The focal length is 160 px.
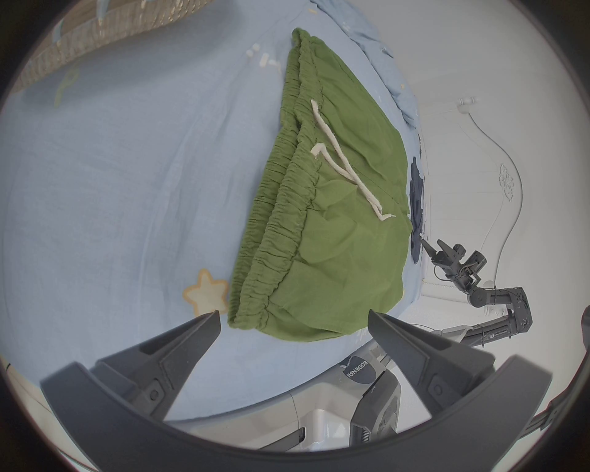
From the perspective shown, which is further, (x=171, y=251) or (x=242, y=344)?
(x=242, y=344)

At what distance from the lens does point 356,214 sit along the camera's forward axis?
0.660ft

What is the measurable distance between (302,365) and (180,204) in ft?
0.73

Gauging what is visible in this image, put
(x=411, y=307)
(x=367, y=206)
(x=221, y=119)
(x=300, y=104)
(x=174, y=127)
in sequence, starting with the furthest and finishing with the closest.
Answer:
(x=411, y=307)
(x=367, y=206)
(x=300, y=104)
(x=221, y=119)
(x=174, y=127)

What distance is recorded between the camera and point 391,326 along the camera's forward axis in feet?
0.22

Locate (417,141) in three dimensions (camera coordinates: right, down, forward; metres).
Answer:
(0.781, -0.602, 0.765)

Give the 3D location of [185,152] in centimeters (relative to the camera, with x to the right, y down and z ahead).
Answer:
(-7.6, -5.8, 8.9)

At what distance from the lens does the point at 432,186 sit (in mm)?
783

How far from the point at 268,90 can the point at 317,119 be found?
0.195ft

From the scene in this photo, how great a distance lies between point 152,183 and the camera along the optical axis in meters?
0.08

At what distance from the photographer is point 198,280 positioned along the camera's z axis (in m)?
0.10

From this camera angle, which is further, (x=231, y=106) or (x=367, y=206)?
(x=367, y=206)

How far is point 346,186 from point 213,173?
128 millimetres

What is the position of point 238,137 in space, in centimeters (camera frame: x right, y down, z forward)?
(-4.6, -8.1, 11.4)

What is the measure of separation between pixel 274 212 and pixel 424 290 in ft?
3.39

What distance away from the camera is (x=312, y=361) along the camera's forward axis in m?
0.18

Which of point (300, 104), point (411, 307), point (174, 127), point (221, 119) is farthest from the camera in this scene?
point (411, 307)

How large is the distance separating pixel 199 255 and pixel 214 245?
0.043 ft

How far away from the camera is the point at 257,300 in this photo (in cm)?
11.5

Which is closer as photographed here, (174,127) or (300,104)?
(174,127)

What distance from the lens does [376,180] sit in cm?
24.2

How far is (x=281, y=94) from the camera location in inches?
5.31

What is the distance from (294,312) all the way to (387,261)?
249mm
